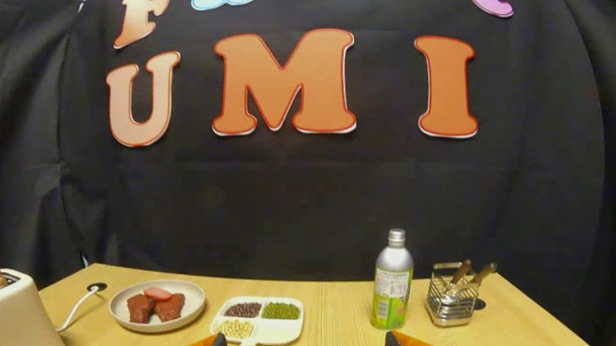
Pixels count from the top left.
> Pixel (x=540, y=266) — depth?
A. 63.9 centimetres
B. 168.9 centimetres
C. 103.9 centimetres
A
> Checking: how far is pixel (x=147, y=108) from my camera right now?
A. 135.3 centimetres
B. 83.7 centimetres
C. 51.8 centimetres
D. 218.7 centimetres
B
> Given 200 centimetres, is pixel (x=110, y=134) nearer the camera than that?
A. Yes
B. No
A
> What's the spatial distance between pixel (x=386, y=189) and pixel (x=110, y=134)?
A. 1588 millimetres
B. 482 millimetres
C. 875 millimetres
C
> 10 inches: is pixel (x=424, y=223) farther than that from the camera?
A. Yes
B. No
A
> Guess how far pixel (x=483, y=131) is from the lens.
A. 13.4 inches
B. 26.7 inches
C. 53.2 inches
B
